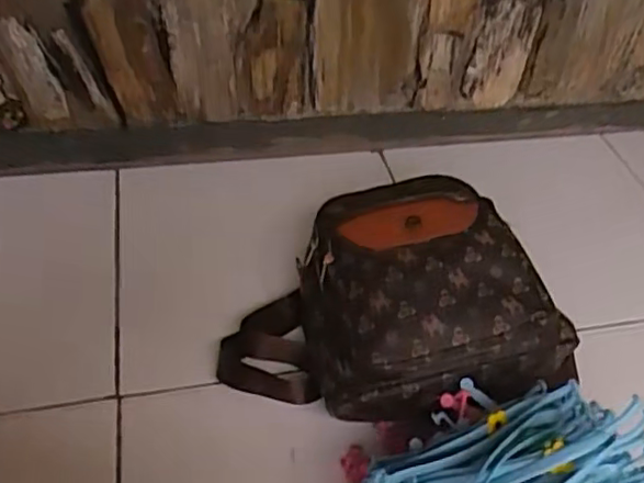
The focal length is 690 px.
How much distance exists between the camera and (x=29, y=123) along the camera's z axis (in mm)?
925

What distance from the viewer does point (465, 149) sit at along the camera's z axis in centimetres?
107.1

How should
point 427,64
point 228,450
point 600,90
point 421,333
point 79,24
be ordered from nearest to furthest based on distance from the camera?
point 421,333 → point 228,450 → point 79,24 → point 427,64 → point 600,90

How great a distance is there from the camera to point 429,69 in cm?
100.0

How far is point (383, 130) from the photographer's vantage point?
3.414 feet

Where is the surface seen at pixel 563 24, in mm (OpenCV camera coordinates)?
(358, -322, 1007)

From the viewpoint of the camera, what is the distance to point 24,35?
33.62 inches

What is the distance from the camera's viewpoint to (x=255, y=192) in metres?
1.033

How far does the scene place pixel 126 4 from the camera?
0.841 meters

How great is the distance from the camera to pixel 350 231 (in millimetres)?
740

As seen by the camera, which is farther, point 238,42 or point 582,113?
point 582,113

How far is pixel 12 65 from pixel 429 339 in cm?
61.7

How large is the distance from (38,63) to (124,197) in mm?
201

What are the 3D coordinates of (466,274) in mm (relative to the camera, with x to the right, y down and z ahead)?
(145, 34, 684)

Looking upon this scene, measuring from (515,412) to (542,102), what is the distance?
643 mm

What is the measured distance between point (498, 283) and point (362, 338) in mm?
149

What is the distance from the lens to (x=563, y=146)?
1.085 meters

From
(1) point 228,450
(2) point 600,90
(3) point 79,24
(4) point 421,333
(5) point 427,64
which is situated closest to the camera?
(4) point 421,333

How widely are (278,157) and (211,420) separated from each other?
0.426 meters

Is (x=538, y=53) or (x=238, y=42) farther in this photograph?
(x=538, y=53)

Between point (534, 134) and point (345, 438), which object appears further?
point (534, 134)

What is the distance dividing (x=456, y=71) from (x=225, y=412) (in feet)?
1.951

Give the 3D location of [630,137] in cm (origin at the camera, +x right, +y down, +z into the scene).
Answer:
(50.1, -16.9, 109.8)
